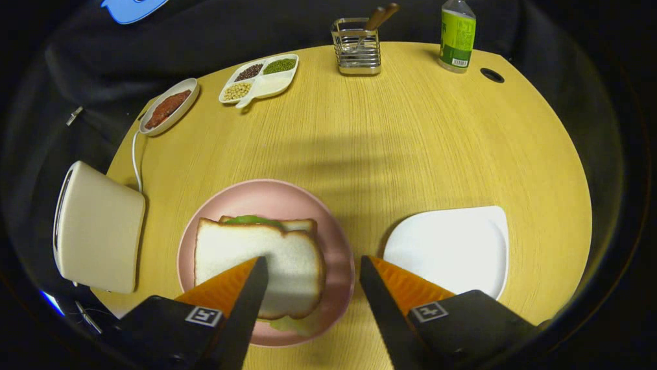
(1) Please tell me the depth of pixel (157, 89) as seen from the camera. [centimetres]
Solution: 50.4
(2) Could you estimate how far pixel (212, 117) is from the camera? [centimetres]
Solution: 35.1
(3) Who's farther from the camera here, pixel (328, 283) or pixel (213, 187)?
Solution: pixel (213, 187)
